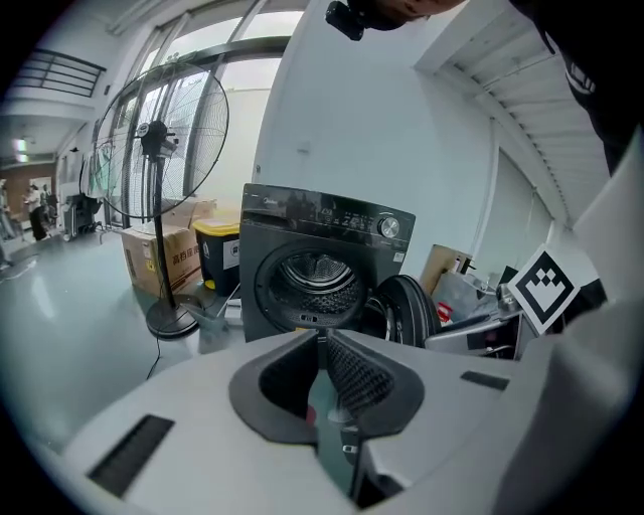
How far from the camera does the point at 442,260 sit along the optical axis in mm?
1330

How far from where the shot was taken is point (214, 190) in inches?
57.78

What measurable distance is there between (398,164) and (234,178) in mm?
1636

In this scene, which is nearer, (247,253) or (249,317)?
(247,253)

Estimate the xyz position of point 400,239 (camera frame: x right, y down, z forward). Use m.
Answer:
(0.272, -0.049, 0.493)

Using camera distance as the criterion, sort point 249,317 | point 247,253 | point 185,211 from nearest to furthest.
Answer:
point 247,253, point 249,317, point 185,211

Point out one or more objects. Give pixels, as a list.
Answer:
- dark grey washing machine [313,273]

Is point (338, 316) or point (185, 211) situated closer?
point (338, 316)

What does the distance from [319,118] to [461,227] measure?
172.3 centimetres

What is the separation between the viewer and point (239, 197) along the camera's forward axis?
149.1 centimetres

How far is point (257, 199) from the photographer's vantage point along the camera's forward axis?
45.9 centimetres

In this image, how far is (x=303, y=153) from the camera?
3.528 ft

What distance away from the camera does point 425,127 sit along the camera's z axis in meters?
0.968

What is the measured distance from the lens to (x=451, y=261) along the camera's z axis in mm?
1320

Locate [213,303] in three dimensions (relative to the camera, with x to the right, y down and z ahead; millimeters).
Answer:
(-836, 380, 993)

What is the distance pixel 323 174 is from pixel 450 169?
1.223 metres

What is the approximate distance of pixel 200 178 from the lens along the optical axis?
141.2 centimetres

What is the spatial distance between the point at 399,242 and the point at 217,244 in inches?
43.41
